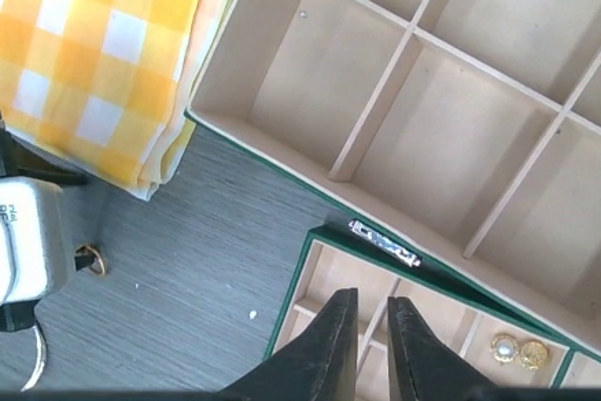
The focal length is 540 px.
Does the cloth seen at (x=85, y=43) lie left or right of the jaws? -> left
What distance along the pointing axis separates the jaws from the cloth? Give it in millimeters. -> 213
